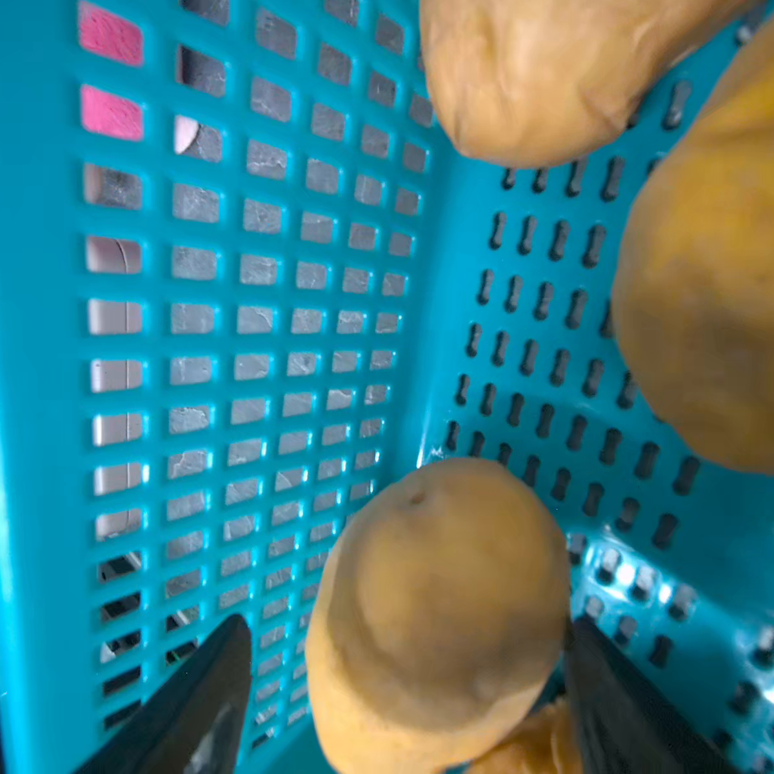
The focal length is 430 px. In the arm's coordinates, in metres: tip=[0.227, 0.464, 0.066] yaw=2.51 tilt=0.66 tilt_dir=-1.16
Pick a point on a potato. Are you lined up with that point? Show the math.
Potato: at (467, 684)
Going straight down, the gripper lands at: (416, 635)
Gap right in the image: about 0.014 m
Gap up in the image: about -0.001 m
Image right, in the arm's axes = (cos(yaw), sin(yaw)) = (cos(2.51), sin(2.51)) = (-0.807, 0.590)
Image up, in the arm's axes = (-sin(yaw), cos(yaw)) = (-0.590, -0.807)
Move = gap right * image right + gap up * image up = 0.014 * (-0.807, 0.590) + (-0.001) * (-0.590, -0.807) = (-0.011, 0.009) m
Goal = tip + move = (0.227, 0.464) + (-0.011, 0.009) = (0.216, 0.473) m
Length of the move = sqrt((-0.011)^2 + 0.009^2) = 0.014 m
Lined up (within 0.02 m)? 0.014 < 0.02, so yes
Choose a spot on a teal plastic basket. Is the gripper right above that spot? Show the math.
Teal plastic basket: at (364, 326)
Going straight down, the gripper lands at: (416, 635)
Gap right in the image: about -0.034 m
Gap up in the image: about 0.062 m
Image right, in the arm's axes = (cos(yaw), sin(yaw)) = (cos(2.51), sin(2.51)) = (-0.807, 0.590)
Image up, in the arm's axes = (-sin(yaw), cos(yaw)) = (-0.590, -0.807)
Move = gap right * image right + gap up * image up = -0.034 * (-0.807, 0.590) + 0.062 * (-0.590, -0.807) = (-0.009, -0.070) m
Goal = tip + move = (0.227, 0.464) + (-0.009, -0.070) = (0.218, 0.394) m
Length of the move = sqrt((-0.009)^2 + (-0.070)^2) = 0.071 m
Lined up (within 0.02 m)? 0.071 >= 0.02, so no
